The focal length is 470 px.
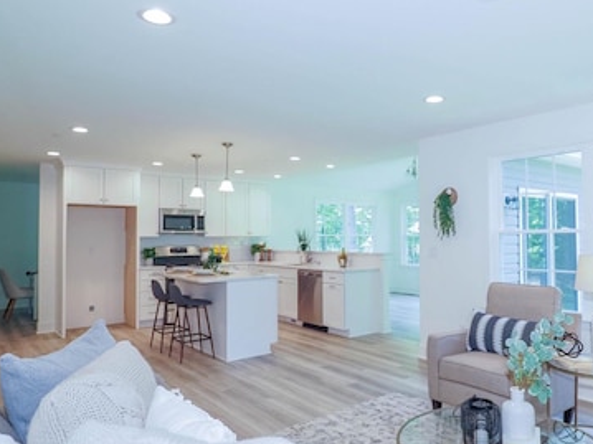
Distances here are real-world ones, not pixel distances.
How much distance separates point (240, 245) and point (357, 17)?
681cm

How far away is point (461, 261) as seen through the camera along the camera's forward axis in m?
4.71

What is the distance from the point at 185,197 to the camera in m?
8.06

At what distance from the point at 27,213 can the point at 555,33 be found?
9.79 m

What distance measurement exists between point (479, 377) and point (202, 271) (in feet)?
13.4

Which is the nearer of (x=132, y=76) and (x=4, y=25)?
(x=4, y=25)

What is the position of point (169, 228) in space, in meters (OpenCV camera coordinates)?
(-1.96, 0.12, 7.71)

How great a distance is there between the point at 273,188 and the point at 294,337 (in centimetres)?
357

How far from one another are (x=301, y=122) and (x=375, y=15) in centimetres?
223

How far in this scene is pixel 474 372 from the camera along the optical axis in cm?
315

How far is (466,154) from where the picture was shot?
15.6 feet

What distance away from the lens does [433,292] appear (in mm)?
4984

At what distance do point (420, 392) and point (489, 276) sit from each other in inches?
51.7

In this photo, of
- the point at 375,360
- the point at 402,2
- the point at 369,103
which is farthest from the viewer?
the point at 375,360

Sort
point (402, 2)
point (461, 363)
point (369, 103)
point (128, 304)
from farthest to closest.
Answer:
point (128, 304), point (369, 103), point (461, 363), point (402, 2)

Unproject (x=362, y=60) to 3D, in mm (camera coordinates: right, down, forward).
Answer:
(429, -1009, 3008)

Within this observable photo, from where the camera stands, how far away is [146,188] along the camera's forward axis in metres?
7.68

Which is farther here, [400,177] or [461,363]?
[400,177]

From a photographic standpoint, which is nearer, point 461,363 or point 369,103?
point 461,363

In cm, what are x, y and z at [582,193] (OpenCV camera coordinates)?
(247, -24, 389)

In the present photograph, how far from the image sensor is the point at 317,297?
7.04m

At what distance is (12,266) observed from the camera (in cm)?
956

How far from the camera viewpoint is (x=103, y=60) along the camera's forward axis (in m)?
3.14
